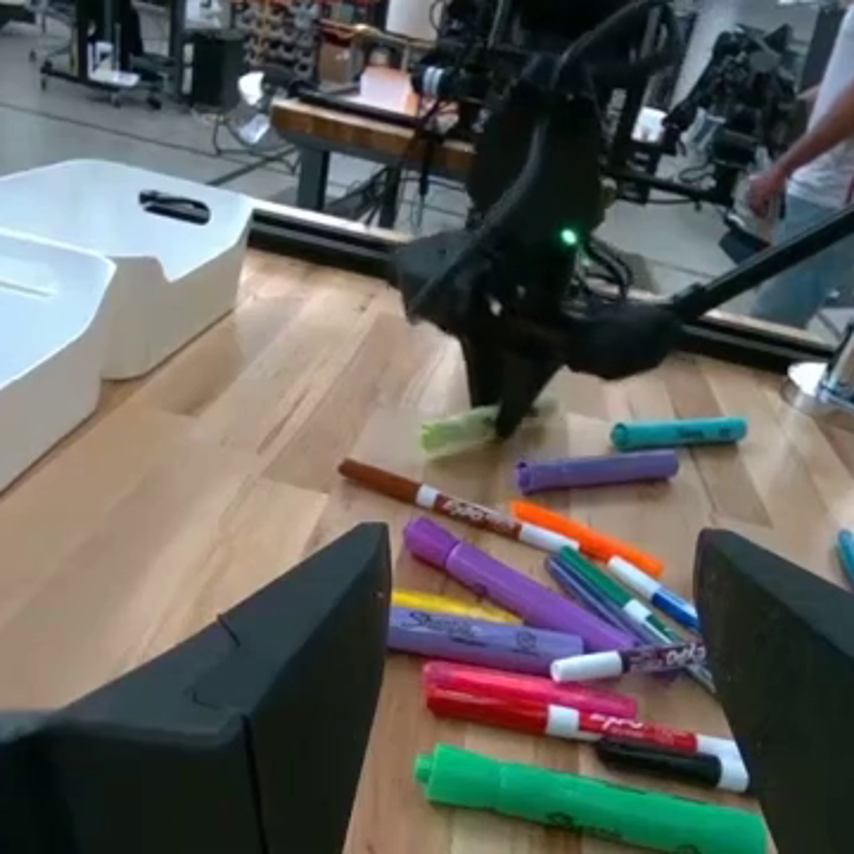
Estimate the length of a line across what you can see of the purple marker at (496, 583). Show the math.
Real size ≈ 11.2 cm
Edges: (406, 531), (611, 649)
Size in pixels = √((611 − 406)² + (649 − 531)²) = 237 px
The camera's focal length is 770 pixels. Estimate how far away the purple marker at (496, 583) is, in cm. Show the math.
Distance from the camera = focal length × real size ÷ size in pixels = 770 × 11.2 ÷ 237 = 36.4 cm
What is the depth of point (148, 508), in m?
0.364
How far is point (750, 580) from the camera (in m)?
0.090
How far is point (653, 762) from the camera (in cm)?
28.4
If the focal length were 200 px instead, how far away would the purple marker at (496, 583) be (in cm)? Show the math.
Distance from the camera = focal length × real size ÷ size in pixels = 200 × 11.2 ÷ 237 = 9.5 cm
